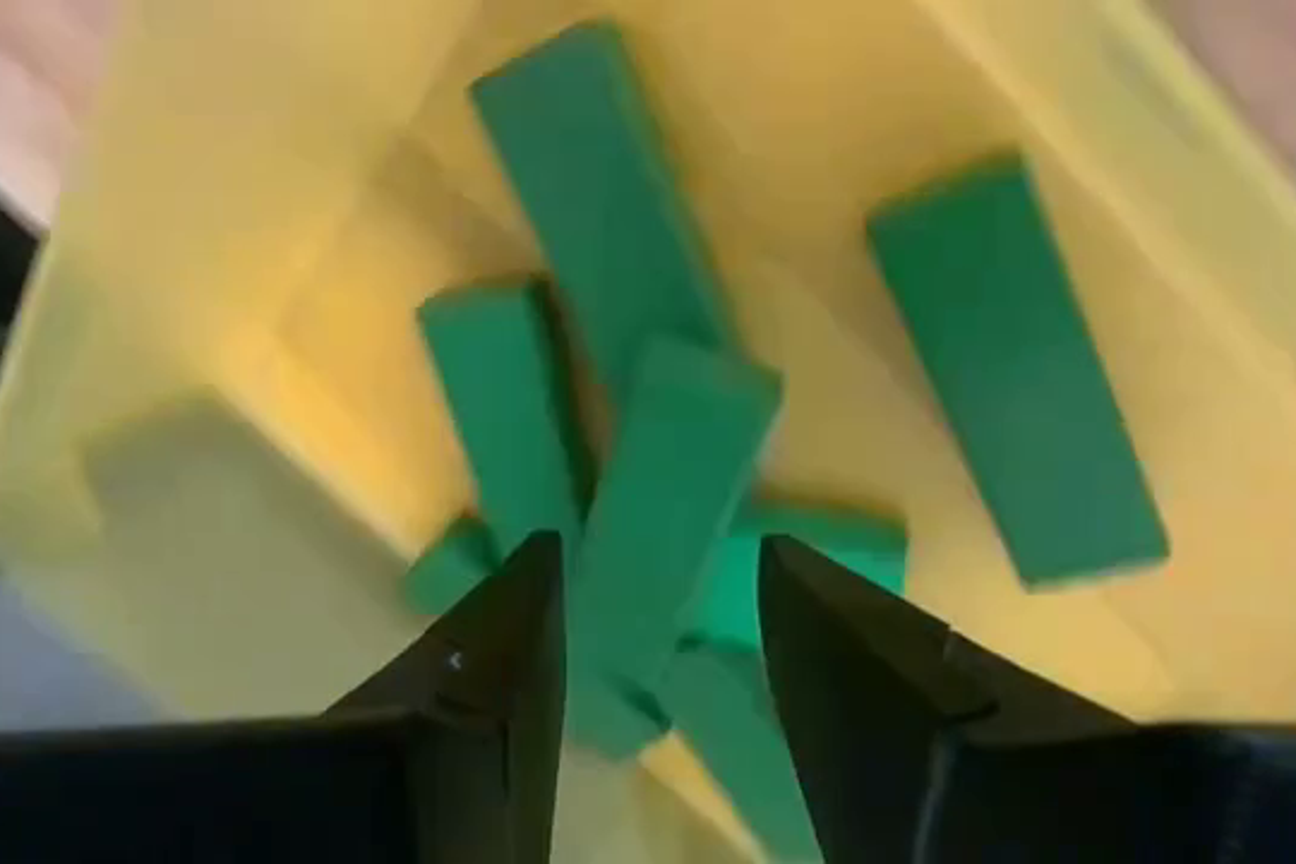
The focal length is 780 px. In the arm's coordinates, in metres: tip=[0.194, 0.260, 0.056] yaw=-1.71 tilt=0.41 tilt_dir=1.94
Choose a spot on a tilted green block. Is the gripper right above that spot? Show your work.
Tilted green block: at (658, 517)
Where the gripper would land: (737, 455)
Offset right in the picture ≈ -0.014 m
Offset up in the picture ≈ -0.016 m
Picture right, in the arm's axes = (cos(yaw), sin(yaw)) = (cos(-1.71), sin(-1.71)) = (-0.139, -0.990)
Picture up, in the arm's axes = (-sin(yaw), cos(yaw)) = (0.990, -0.139)
Move = offset right * picture right + offset up * picture up = -0.014 * (-0.139, -0.990) + (-0.016) * (0.990, -0.139) = (-0.014, 0.016) m
Goal = tip + move = (0.194, 0.260) + (-0.014, 0.016) = (0.180, 0.276) m
Distance to move = sqrt((-0.014)^2 + 0.016^2) = 0.021 m
Lined up (within 0.02 m)? 0.021 >= 0.02, so no
